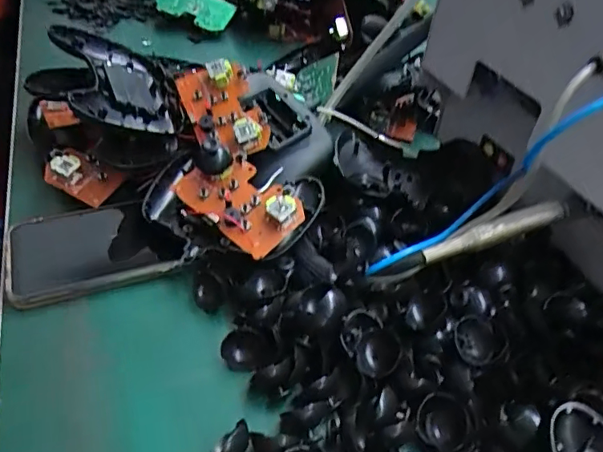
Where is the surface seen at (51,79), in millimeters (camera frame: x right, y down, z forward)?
(-198, -116, 418)

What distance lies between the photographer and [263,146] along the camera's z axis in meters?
0.419

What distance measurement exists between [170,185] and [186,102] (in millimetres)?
82

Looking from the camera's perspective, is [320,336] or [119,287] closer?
[320,336]

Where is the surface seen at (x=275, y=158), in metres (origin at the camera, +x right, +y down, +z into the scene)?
(-0.021, -0.054, 0.418)

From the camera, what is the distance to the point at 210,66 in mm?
439

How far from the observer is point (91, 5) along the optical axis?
72.9 centimetres

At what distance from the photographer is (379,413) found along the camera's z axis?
28.3cm

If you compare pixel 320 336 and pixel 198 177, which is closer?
pixel 320 336

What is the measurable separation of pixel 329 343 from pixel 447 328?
7.5 centimetres

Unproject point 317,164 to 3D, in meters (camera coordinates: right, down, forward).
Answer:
(0.013, -0.050, 0.427)

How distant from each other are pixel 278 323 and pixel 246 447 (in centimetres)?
7.8

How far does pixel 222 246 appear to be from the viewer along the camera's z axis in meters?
0.358

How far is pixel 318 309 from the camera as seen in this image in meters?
0.309

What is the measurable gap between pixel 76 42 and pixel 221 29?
30.8 centimetres

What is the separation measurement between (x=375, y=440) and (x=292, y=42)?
0.545 meters

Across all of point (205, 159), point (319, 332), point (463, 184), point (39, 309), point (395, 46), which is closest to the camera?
point (319, 332)

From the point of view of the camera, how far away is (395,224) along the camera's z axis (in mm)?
389

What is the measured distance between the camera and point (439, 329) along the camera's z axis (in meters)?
0.325

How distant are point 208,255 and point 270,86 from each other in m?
0.168

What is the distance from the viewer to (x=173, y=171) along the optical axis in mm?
421

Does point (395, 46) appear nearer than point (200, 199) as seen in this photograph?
No

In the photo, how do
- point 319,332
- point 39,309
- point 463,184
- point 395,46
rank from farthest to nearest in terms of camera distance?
point 395,46, point 463,184, point 39,309, point 319,332
